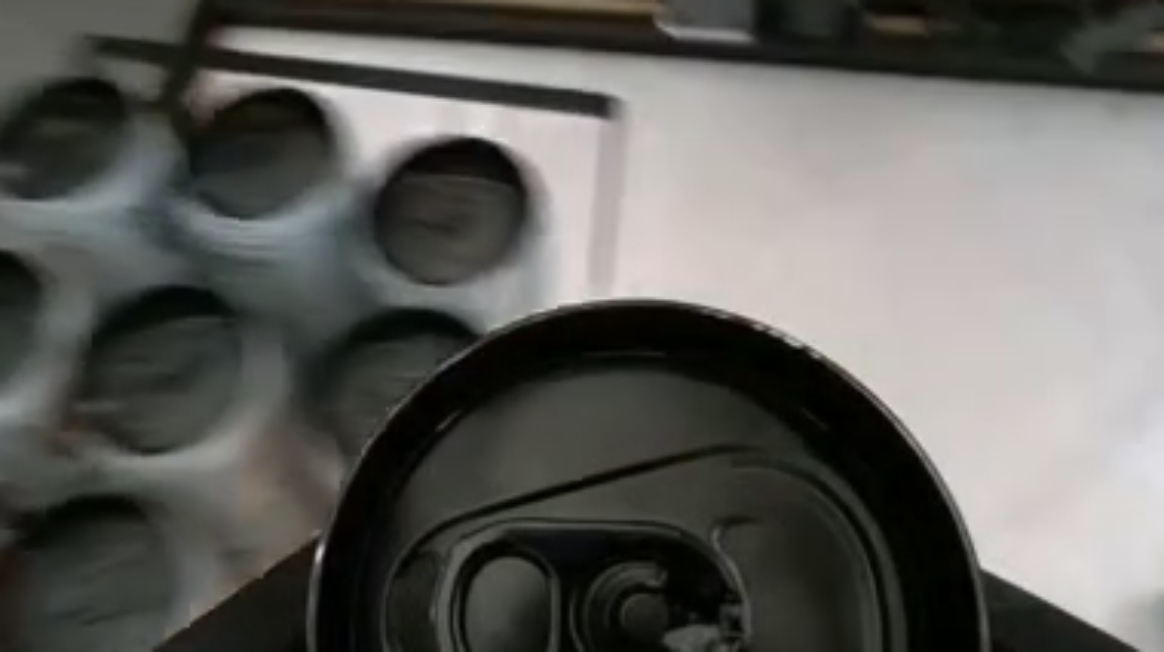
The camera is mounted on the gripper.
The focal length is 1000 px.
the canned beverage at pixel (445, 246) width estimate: 55 mm.
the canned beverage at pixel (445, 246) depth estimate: 288 mm.
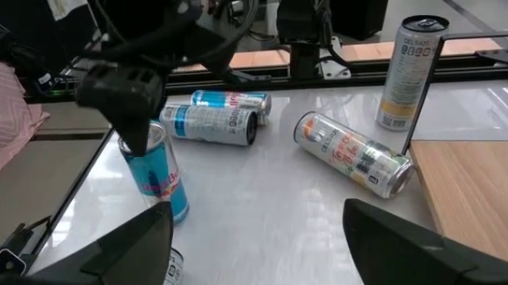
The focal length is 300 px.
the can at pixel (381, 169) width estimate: 54 mm.
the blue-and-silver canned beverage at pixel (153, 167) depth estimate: 325 mm.
